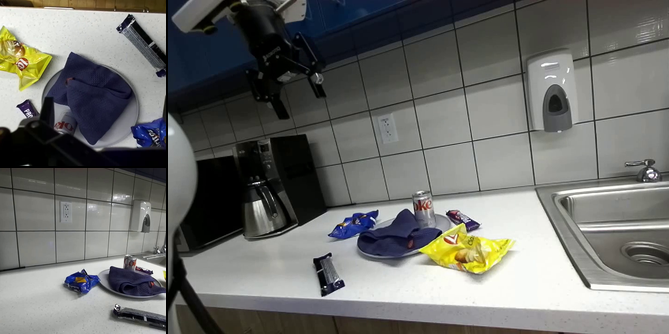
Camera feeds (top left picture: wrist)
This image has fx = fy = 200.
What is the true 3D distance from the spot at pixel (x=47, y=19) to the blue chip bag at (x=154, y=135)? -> 0.40 metres
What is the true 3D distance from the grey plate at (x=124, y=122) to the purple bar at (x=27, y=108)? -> 0.28 metres
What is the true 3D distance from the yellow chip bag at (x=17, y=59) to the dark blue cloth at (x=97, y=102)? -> 0.23 metres
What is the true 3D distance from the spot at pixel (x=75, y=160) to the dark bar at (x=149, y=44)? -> 0.43 metres
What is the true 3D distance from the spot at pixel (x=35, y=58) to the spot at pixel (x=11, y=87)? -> 0.15 metres
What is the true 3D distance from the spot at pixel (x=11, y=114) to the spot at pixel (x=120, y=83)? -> 0.35 metres
